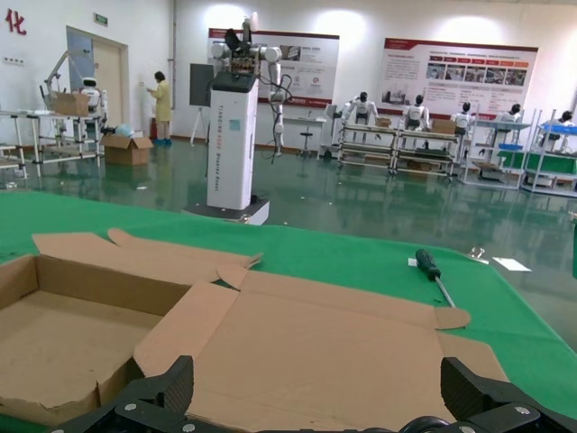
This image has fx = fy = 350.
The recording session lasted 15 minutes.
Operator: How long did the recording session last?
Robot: The recording session lasted 15 minutes.
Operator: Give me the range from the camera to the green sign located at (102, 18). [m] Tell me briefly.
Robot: 5.43 m from the camera.
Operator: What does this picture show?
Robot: An open cardboard box and a screwdriver lie on a green-covered table in a large room with several robots in the background.
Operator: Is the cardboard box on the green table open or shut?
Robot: Open
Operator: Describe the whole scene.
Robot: In the foreground, a cardboard box and a screwdriver rest on a green surface, with black gripper parts at the bottom edge. Behind it is a large room with a shiny green floor, where a tall white robot stands near the middle and more robots are at workstations along the back. A person in yellow stands near a doorway on the left, and large posters hang on the wall.
